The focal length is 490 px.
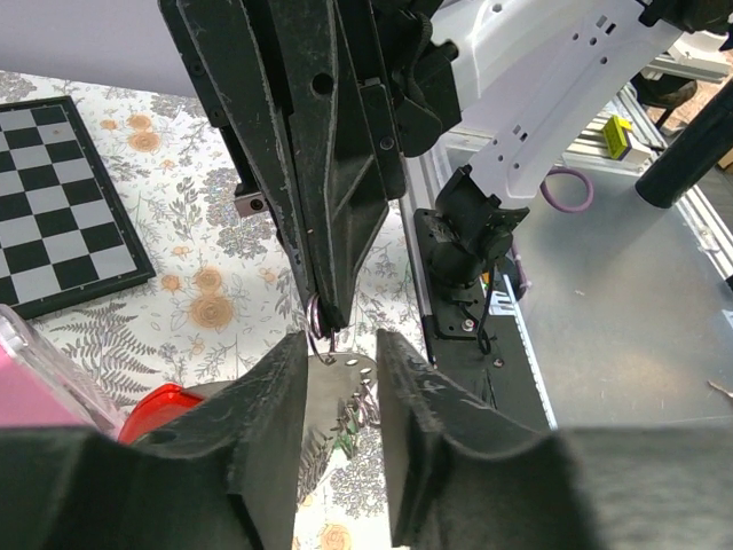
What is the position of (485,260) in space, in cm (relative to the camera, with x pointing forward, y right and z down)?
(52.8, 12.5, -1.5)

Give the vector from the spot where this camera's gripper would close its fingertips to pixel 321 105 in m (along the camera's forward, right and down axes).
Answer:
(0.014, -0.008, -0.076)

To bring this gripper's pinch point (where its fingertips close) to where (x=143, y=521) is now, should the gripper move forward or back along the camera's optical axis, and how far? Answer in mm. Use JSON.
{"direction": "back", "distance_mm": 110}

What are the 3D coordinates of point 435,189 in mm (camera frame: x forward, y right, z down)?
(727, 101, -125)

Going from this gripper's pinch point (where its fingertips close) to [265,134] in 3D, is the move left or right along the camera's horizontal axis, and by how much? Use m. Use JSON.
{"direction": "left", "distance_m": 0.027}

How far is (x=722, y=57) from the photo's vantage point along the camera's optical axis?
47.60 inches

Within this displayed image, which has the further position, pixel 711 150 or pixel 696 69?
pixel 696 69

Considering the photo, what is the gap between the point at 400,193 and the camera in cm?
21.6

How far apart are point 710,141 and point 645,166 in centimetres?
16.7

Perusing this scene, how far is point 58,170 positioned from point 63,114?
10.4cm

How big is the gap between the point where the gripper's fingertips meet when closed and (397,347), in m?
0.031

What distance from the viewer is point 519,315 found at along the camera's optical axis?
0.613m

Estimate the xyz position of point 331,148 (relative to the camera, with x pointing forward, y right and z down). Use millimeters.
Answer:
(163, -12, -42)

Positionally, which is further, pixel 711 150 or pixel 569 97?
pixel 711 150

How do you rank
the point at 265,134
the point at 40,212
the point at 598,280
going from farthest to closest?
the point at 598,280 > the point at 40,212 > the point at 265,134

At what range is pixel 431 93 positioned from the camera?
1.004ft

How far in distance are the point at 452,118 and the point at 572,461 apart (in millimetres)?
326

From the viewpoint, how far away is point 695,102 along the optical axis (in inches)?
67.79

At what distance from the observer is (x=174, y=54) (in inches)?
27.10

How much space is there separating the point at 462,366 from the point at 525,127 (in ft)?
0.840

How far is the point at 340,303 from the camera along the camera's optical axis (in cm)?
15.9

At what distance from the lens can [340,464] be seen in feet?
1.482

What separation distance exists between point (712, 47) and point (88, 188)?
1.402 m

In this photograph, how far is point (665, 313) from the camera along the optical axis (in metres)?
0.687

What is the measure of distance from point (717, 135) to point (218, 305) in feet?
2.441

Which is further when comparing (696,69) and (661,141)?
(696,69)

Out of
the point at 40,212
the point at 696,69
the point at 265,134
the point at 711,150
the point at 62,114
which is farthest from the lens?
the point at 696,69
